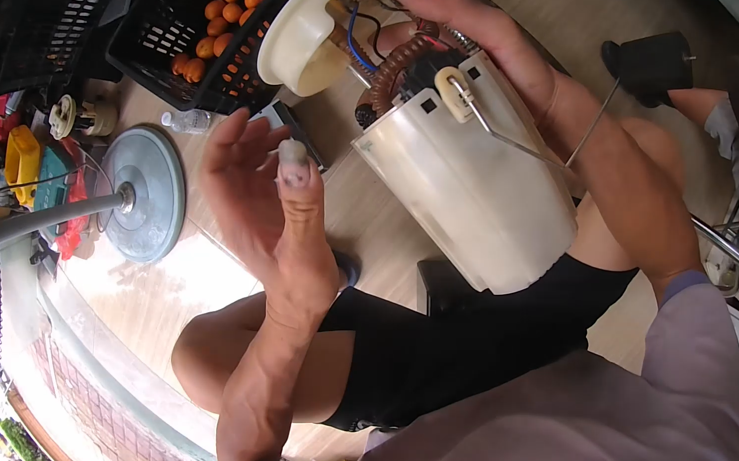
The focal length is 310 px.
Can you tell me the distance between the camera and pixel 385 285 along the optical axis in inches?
29.49

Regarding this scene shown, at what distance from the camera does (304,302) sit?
19.1 cm

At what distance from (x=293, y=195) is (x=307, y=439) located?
1.096 meters

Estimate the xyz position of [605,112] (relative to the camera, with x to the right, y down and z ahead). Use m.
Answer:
(0.168, -0.090, 0.160)

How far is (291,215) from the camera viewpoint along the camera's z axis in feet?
0.511

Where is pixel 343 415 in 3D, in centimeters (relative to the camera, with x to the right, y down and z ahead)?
(-4.2, 26.4, 37.8)

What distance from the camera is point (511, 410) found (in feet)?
0.987

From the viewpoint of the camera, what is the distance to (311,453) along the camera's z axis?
0.880 m

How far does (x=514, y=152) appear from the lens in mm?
138

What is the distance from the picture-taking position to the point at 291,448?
908 millimetres

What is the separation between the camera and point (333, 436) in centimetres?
88.1

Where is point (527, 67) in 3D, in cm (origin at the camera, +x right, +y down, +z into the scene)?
(8.8, -9.7, 14.0)

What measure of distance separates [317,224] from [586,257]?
12.58 inches

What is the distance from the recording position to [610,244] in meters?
0.269
